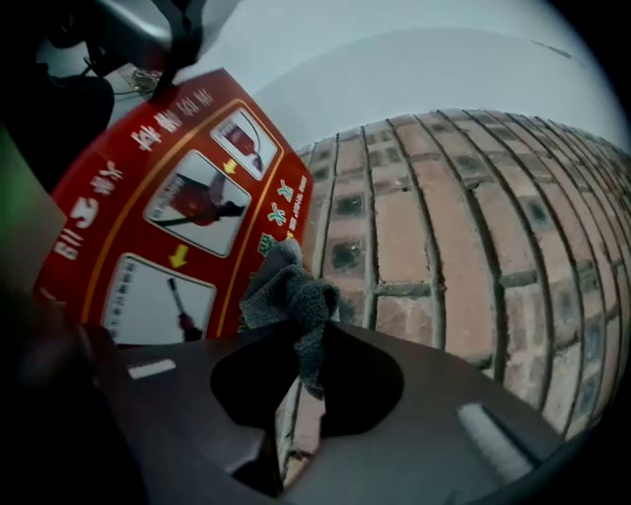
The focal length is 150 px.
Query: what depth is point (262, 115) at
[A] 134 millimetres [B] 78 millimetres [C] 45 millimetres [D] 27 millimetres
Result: [A]
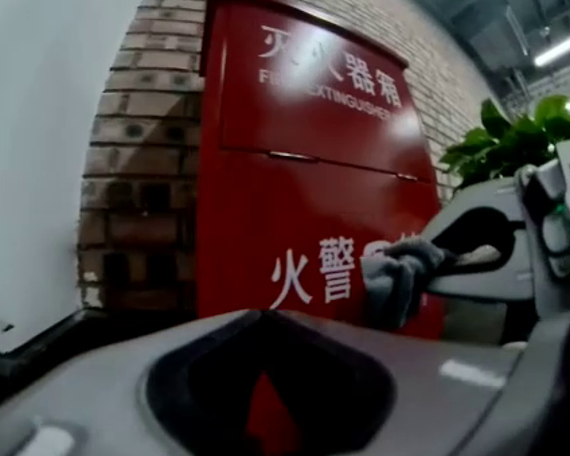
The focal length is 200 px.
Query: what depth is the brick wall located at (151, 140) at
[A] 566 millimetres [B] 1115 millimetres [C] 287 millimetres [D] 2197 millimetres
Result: [C]
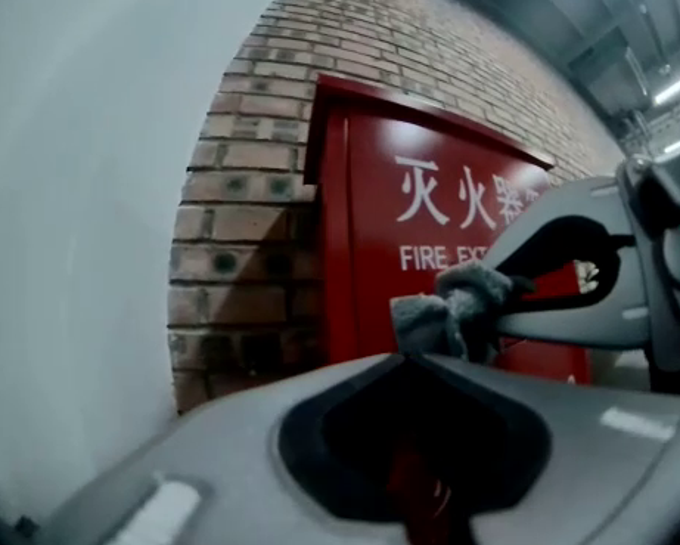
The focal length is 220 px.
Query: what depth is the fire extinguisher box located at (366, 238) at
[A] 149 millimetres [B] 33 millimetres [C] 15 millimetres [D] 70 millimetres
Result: [A]
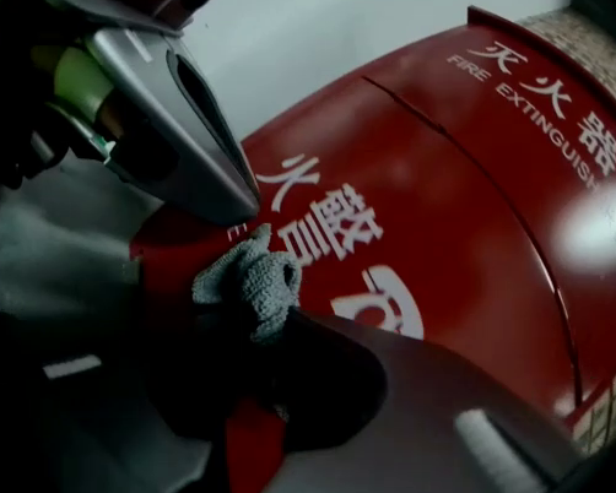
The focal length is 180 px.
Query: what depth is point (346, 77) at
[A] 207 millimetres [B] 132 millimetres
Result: [B]
